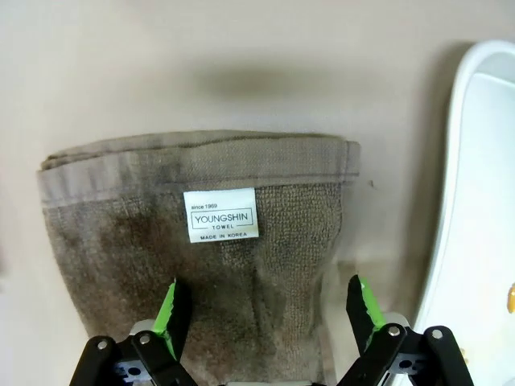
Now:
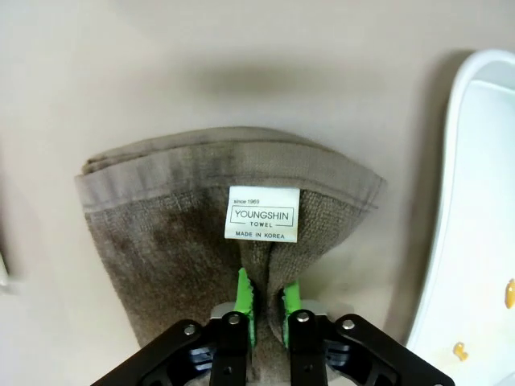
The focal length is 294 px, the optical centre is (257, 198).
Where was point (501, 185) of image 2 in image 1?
[506, 185]
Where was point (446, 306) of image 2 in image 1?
[448, 313]
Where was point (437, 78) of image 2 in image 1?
[437, 72]
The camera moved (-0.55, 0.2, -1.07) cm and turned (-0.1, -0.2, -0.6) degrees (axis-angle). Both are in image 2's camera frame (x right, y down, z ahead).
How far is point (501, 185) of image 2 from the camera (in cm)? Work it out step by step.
In image 1: (506, 185)
Lens distortion: too large to triangulate
Estimated depth ~ 15.2 cm
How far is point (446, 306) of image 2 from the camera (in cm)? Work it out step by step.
In image 1: (448, 313)
Lens distortion: too large to triangulate
Estimated depth ~ 17.4 cm
